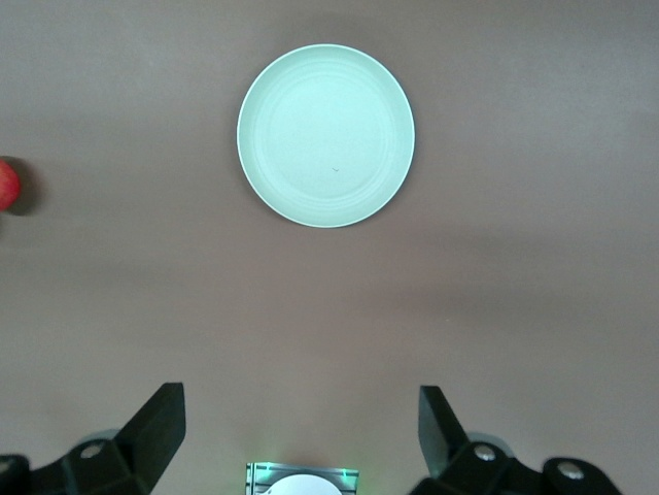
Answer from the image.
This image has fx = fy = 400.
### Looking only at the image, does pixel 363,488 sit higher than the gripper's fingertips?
no

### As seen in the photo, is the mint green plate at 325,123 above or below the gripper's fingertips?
above

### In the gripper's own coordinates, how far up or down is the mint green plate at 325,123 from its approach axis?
7.1 inches up

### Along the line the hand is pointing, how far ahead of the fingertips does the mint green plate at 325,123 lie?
14.9 inches

